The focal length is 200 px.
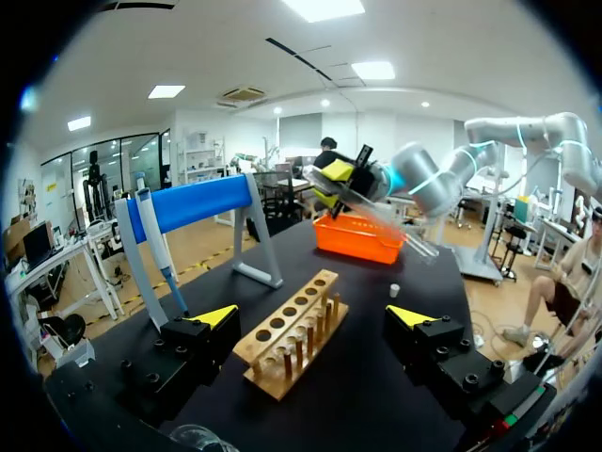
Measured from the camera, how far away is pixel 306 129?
18.212ft

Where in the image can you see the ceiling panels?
(322, 8)

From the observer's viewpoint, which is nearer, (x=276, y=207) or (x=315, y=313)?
(x=315, y=313)

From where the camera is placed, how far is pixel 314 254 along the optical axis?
639mm

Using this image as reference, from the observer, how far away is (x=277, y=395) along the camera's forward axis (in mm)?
208

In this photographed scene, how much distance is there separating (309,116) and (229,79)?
10.986ft

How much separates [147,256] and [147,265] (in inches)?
10.96

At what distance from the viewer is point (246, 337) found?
9.13 inches

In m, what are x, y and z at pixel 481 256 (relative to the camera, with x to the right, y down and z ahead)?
(2.073, 0.252, 1.781)

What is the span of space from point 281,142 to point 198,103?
128.81 inches

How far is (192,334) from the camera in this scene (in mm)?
62

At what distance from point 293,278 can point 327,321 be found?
8.14 inches

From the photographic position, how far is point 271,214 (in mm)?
2026

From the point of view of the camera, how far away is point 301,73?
8.427 feet

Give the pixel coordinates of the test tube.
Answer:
(376, 215)

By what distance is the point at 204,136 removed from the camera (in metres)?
3.834

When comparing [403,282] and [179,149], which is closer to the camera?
[403,282]

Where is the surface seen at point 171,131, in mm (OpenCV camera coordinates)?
(-3347, -2507, 3430)

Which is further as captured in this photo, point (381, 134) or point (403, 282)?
point (381, 134)
